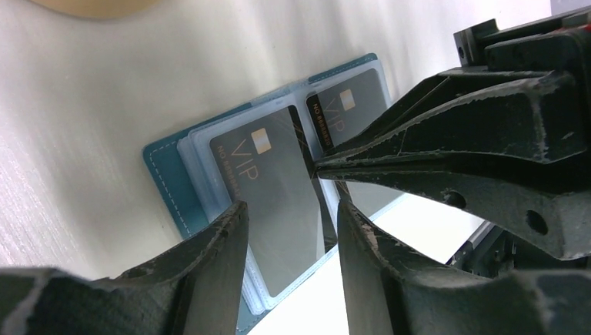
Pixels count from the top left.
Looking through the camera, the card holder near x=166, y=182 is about 142 mm away.
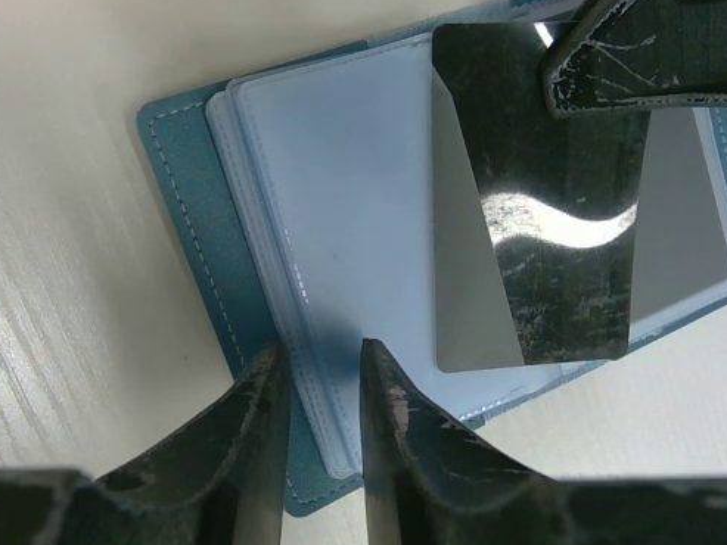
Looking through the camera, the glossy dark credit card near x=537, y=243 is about 164 mm away.
